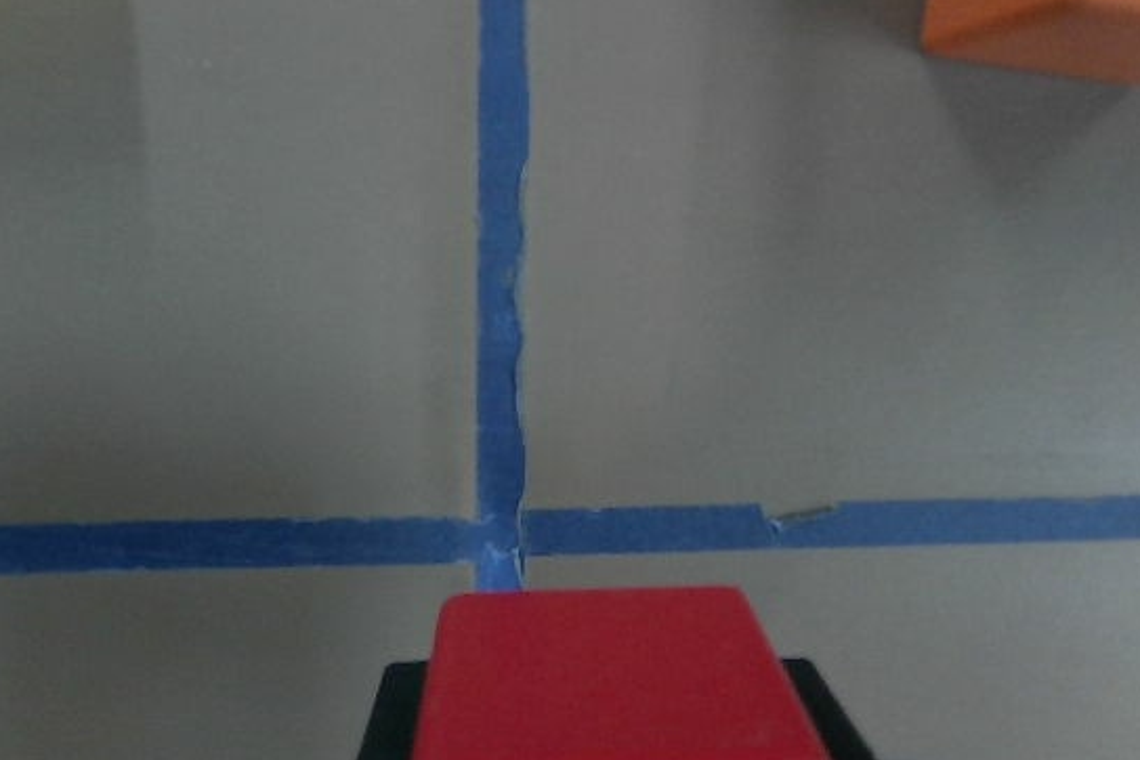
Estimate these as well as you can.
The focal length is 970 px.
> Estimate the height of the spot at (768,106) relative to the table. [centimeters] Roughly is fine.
0 cm.
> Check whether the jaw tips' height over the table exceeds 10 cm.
No.
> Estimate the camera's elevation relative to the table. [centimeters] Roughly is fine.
19 cm.
